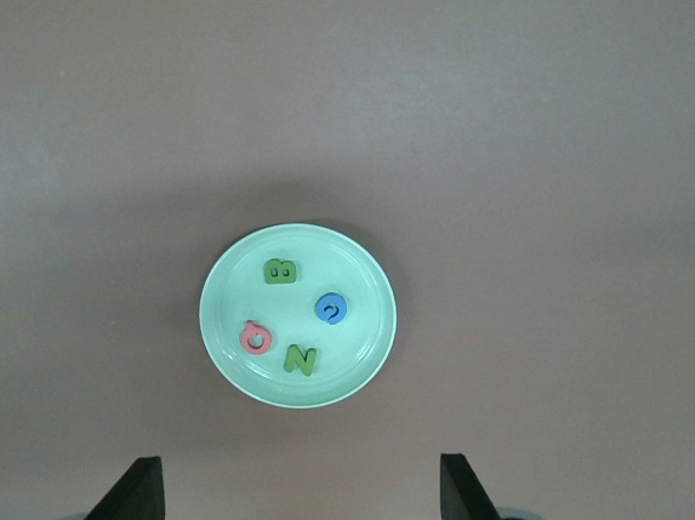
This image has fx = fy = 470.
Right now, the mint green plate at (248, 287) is 13.2 inches from the gripper tips.
